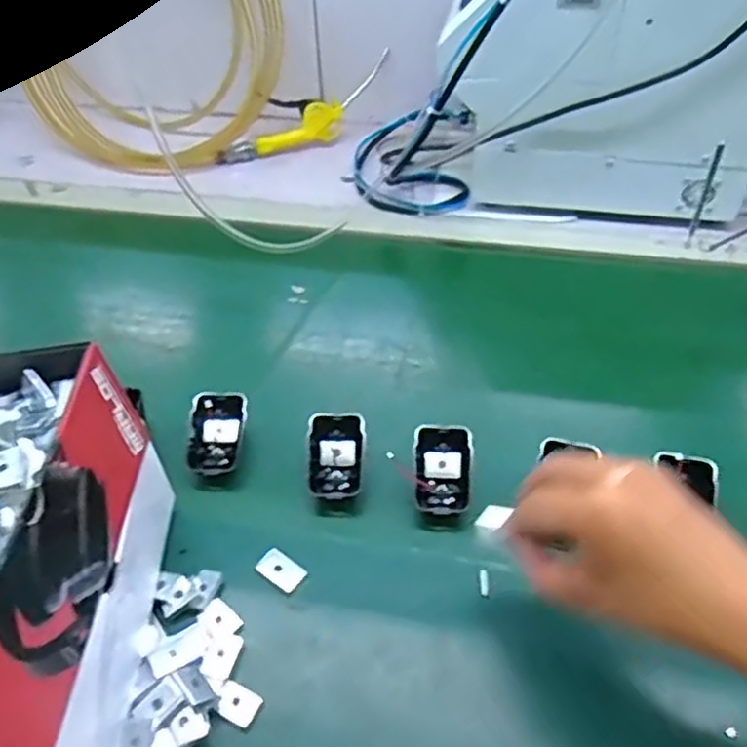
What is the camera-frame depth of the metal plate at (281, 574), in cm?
50.9
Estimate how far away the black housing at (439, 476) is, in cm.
55.2
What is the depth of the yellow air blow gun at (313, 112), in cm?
95.6
